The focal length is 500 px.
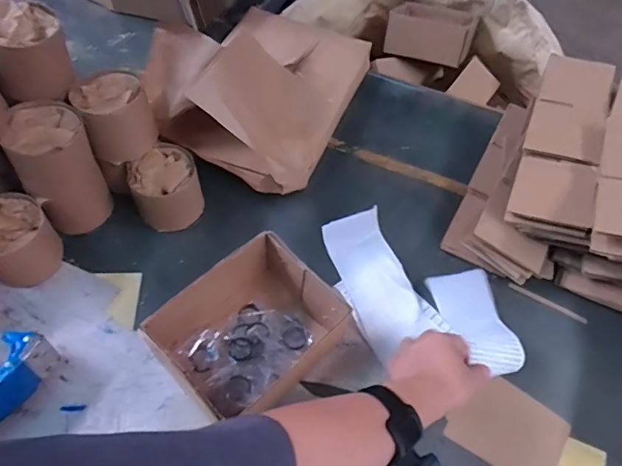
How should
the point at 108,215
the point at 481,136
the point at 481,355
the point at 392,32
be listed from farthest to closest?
the point at 392,32
the point at 481,136
the point at 108,215
the point at 481,355

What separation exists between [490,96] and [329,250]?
686 mm

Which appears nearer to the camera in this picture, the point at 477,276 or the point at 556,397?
the point at 556,397

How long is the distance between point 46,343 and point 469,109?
708 millimetres

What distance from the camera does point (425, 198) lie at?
74.5cm

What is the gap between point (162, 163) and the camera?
67.9cm

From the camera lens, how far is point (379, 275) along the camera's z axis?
649 mm

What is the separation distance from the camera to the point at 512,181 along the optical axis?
0.673m

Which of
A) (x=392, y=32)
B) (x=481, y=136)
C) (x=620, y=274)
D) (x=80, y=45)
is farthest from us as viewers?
(x=392, y=32)

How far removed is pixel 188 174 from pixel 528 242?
45.3cm

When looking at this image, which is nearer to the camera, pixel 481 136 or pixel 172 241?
pixel 172 241

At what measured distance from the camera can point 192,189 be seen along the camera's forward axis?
2.224ft

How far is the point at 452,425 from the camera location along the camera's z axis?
570 millimetres

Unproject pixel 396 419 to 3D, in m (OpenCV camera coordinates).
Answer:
(0.070, 0.152, 0.409)

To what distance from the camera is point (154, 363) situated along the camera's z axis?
605 millimetres

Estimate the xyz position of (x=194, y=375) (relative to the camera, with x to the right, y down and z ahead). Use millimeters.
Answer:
(-138, 168, 589)

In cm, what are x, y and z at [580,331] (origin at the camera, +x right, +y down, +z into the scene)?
(34.3, 12.5, 63.7)

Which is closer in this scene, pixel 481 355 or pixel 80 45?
pixel 481 355

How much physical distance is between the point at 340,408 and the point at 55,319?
1.422 ft

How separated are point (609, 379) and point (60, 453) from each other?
2.002 feet

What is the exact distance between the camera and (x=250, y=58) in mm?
695

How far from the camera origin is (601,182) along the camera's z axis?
612 mm

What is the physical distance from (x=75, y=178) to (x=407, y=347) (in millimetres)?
449
